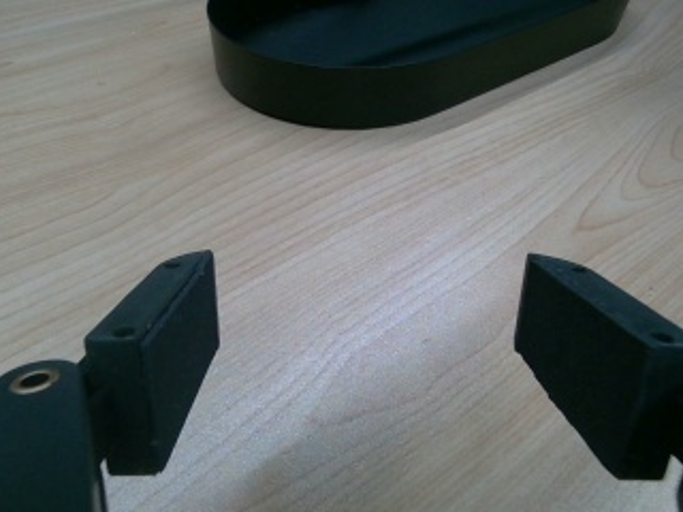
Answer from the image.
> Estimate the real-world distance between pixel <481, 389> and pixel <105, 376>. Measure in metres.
0.105
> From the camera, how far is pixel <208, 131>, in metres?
0.220
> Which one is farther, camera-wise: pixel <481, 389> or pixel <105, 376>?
pixel <481, 389>
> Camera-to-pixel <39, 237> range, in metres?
0.169
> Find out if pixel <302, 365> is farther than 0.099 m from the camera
Yes.
